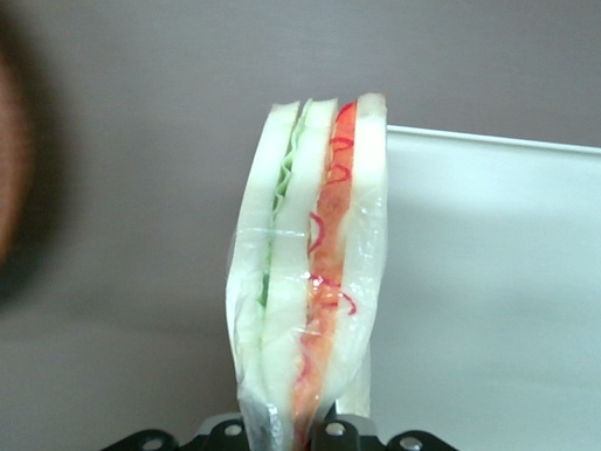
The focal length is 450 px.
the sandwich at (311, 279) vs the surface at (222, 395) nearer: The sandwich at (311, 279)
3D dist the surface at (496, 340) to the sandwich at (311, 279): 24.6 cm
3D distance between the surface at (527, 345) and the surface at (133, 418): 31.9 cm
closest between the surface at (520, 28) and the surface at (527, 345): The surface at (520, 28)
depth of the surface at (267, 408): 11.7 cm
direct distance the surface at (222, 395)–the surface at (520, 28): 33.7 cm
